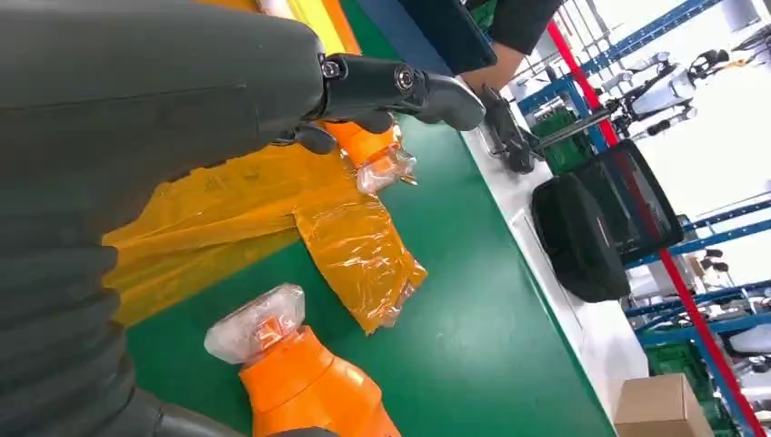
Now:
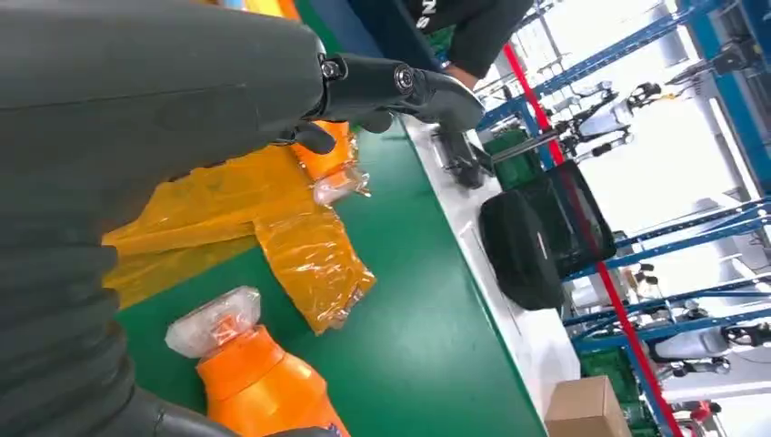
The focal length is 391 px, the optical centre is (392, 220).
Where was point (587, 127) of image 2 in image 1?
[641, 104]
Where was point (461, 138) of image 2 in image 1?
[509, 121]
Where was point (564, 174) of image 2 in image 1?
[620, 155]
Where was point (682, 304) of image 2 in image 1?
[761, 293]
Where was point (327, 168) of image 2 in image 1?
[370, 154]
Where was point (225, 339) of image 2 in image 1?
[269, 342]
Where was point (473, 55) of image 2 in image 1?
[518, 30]
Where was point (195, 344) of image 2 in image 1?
[237, 349]
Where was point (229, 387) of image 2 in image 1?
[275, 396]
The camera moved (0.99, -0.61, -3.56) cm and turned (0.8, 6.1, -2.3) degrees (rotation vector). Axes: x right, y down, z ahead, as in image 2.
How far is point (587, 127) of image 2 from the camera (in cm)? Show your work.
Same point in image 1: (641, 104)
Lens distortion: small
Without the rotation = (641, 104) rotated by (-0.8, -6.1, 2.3) degrees = (589, 125)
Shift in x = 589 - 587 = 2 px, too small to triangulate
Depth by eye: about 310.6 cm
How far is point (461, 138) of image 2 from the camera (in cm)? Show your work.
Same point in image 1: (509, 121)
Lens distortion: small
Without the rotation = (509, 121) rotated by (-0.8, -6.1, 2.3) degrees = (468, 133)
Shift in x = 468 - 461 = 7 px, too small to triangulate
Depth by eye: about 83.8 cm
